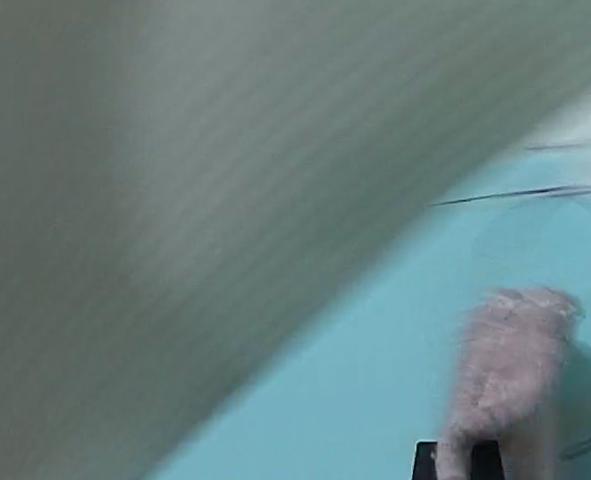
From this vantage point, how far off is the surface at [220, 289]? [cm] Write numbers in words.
thirty centimetres
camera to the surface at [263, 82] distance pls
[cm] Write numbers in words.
twenty-six centimetres
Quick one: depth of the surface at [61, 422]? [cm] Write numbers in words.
thirty-three centimetres
